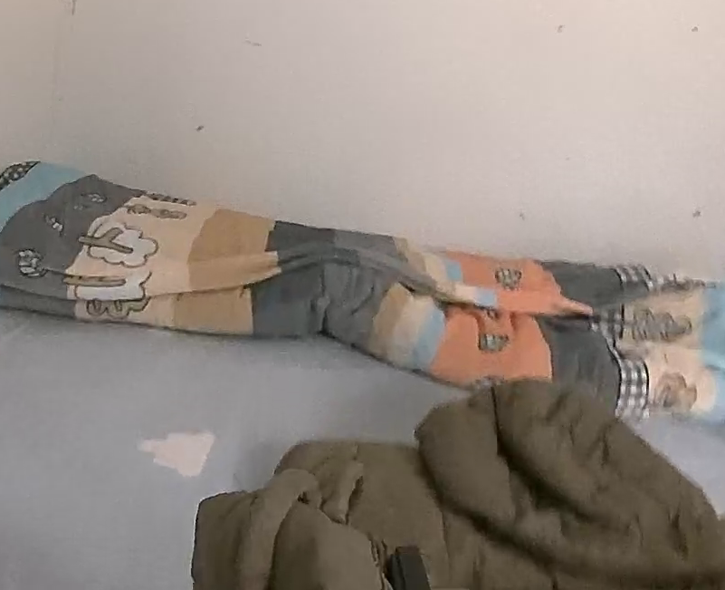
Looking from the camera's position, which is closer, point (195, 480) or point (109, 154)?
point (195, 480)

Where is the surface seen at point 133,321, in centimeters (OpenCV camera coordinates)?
(-33.0, 2.8, 76.4)

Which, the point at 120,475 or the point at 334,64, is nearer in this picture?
the point at 120,475

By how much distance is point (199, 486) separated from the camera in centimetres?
47.2

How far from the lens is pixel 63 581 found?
0.33 m

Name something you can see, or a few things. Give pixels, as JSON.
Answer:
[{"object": "olive quilted jacket", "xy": [570, 521]}]

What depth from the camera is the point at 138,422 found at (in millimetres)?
551

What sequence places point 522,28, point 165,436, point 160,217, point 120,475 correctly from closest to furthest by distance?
point 120,475, point 165,436, point 160,217, point 522,28

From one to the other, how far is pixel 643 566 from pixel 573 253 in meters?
1.02

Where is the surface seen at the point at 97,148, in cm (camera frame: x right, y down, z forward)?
(-61.1, -37.5, 119.0)

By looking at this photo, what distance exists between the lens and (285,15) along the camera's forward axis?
110.8cm

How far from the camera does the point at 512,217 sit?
48.24 inches

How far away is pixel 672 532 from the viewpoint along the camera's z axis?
0.33m

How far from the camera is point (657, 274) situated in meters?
0.92

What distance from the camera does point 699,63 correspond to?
1.08 metres

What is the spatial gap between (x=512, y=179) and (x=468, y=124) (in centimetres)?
15.5

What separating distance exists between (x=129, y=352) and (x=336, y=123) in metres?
0.70
